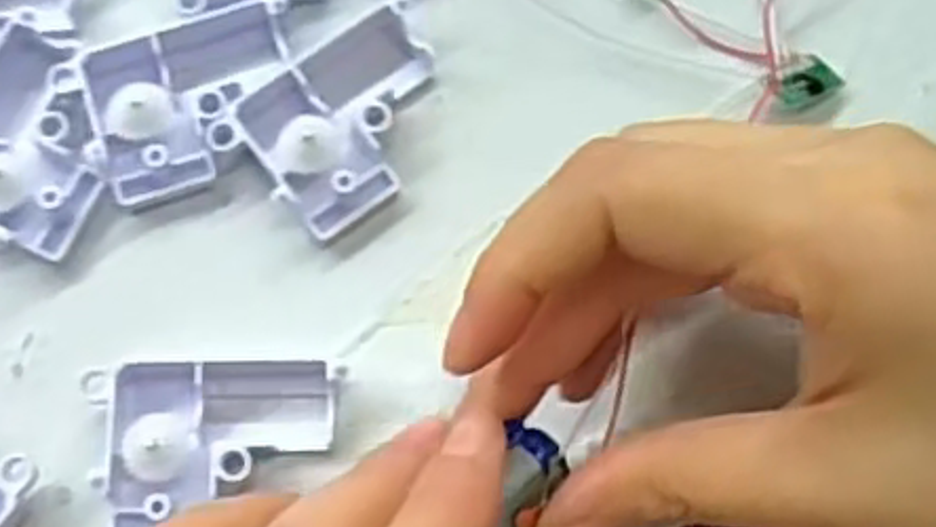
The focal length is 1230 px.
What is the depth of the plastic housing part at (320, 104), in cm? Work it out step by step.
Endpoints: (258, 162), (429, 51)
Real span: about 4.5 cm
Apparent span = sqrt((429 - 258)^2 + (162 - 51)^2) = 204 px
Distance from the camera = focal length * real span / apparent span = 1230 * 4.5 / 204 = 27.1 cm
